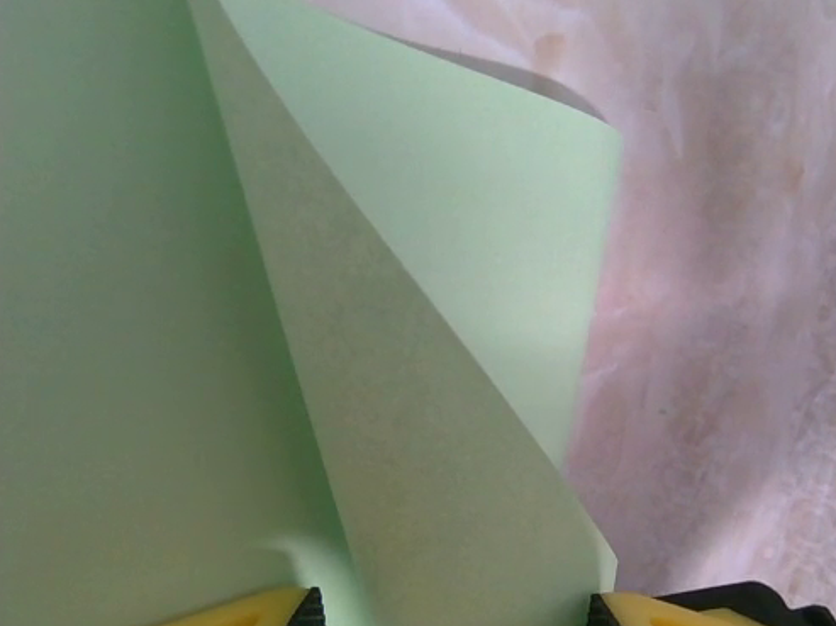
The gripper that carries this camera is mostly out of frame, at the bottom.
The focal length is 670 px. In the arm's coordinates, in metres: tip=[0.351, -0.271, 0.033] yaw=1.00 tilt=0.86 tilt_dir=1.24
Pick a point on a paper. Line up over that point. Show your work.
Paper: at (429, 199)
Spot straight below the gripper: (444, 616)
Gap right in the picture ≈ 0.011 m (measured in the arm's xy plane; from this camera angle, the point appears left of the landing spot)
Gap up in the picture ≈ 0.057 m
Picture right, in the arm's axes = (cos(yaw), sin(yaw)) = (cos(1.00), sin(1.00)) = (0.540, 0.841)
Picture up, in the arm's axes = (-sin(yaw), cos(yaw)) = (-0.841, 0.540)
Move = gap right · picture right + gap up · picture up = 0.011 · (0.540, 0.841) + 0.057 · (-0.841, 0.540) = (-0.042, 0.040) m
New position = tip + move = (0.351, -0.271) + (-0.042, 0.040) = (0.309, -0.231) m
Length of the move = √((-0.042)² + 0.040²) = 0.058 m
Lined up already (within 0.02 m)? 0.058 ≥ 0.02, so no
